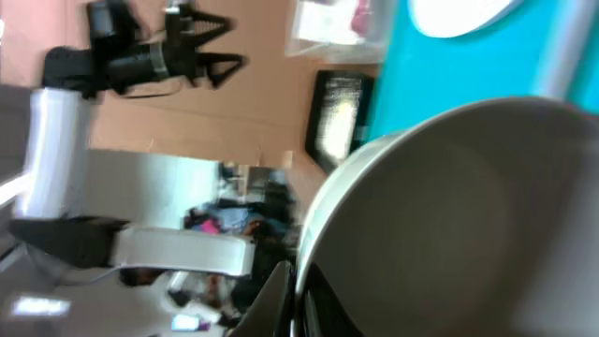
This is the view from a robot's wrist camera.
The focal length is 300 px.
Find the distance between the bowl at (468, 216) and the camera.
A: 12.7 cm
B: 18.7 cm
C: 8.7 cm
A
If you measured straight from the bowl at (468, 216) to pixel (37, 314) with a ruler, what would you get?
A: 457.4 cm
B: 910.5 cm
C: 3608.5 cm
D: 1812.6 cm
A
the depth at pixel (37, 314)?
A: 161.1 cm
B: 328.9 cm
B
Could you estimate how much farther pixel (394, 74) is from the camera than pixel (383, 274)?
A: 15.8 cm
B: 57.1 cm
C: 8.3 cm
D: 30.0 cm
D
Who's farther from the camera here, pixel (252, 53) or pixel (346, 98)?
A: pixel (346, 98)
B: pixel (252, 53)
B
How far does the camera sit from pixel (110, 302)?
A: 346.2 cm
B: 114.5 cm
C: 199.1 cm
A
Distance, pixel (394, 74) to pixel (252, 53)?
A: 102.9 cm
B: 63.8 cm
B
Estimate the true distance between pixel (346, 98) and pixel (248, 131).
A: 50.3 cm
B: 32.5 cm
A
